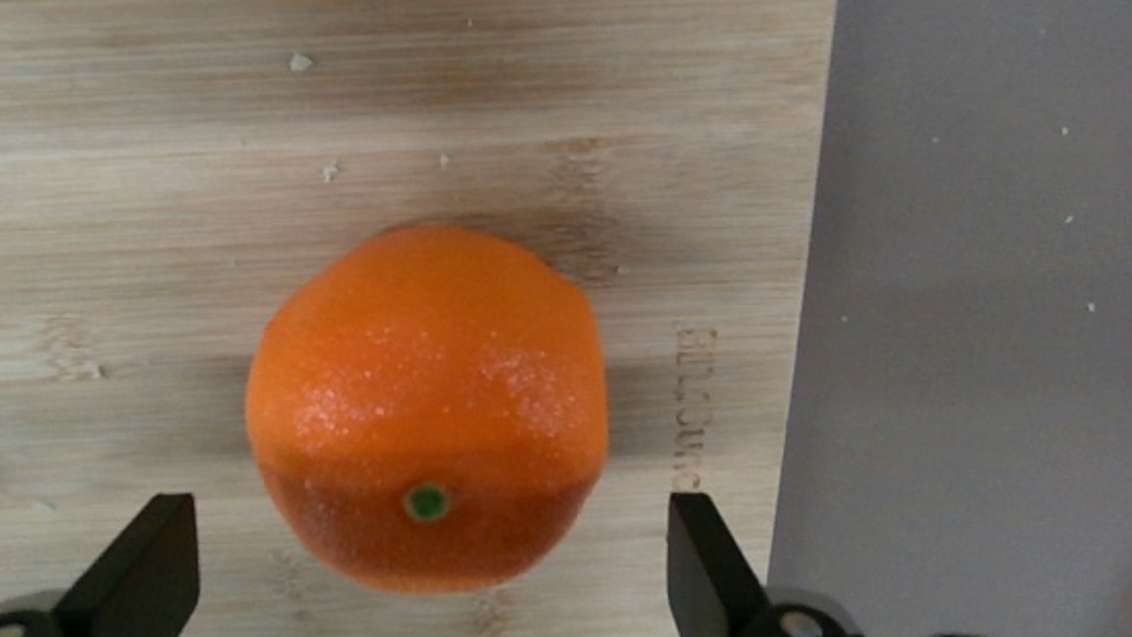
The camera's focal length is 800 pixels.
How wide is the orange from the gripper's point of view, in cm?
~6.8 centimetres
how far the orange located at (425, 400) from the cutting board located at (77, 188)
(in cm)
~9.7 centimetres
